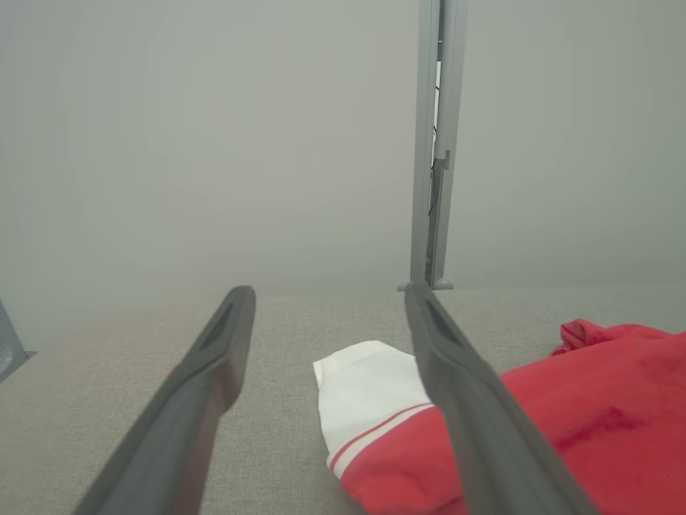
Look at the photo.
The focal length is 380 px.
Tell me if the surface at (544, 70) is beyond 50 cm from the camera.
Yes
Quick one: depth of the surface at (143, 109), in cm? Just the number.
67.0
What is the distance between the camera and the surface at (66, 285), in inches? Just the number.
32.1
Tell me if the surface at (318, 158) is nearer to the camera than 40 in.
Yes
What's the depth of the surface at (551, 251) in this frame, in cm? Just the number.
77.0
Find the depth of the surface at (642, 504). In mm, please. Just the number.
181
